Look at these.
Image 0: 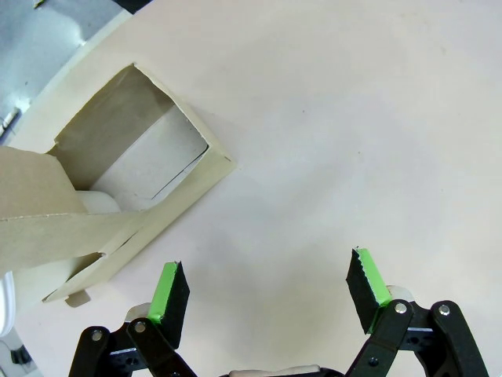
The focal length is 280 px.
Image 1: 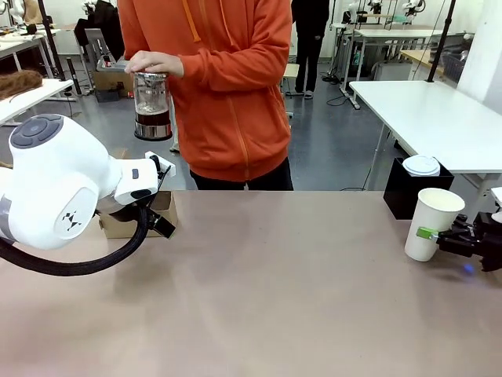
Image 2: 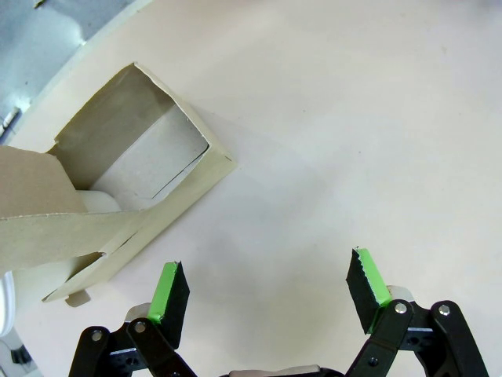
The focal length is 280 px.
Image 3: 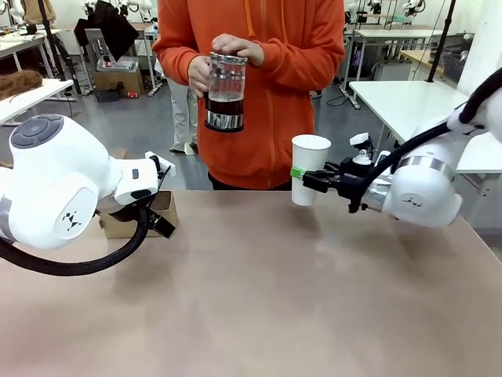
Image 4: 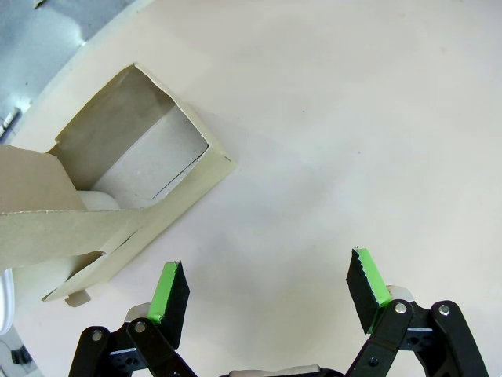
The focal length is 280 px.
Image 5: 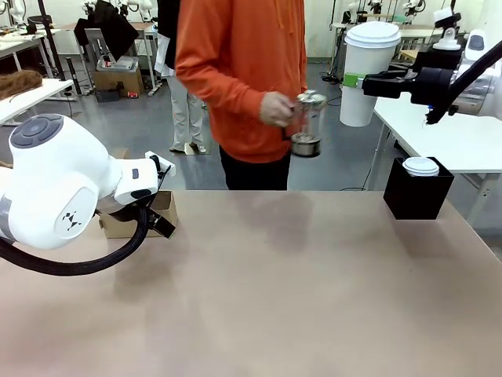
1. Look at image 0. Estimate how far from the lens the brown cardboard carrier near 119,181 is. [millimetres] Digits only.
262
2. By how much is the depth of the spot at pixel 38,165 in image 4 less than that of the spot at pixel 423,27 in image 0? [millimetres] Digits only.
82
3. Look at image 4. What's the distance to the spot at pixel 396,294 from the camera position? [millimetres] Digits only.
98
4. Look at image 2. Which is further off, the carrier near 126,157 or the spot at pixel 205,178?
carrier near 126,157
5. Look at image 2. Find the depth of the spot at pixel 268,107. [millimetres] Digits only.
243
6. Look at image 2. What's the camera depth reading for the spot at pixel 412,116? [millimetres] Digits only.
223
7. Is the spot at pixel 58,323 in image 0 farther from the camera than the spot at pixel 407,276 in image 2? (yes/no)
yes
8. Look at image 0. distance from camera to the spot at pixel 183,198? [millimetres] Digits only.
211
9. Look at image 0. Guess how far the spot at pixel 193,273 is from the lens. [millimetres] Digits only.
245
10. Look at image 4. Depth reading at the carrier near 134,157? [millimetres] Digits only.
261
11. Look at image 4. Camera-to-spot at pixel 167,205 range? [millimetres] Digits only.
195
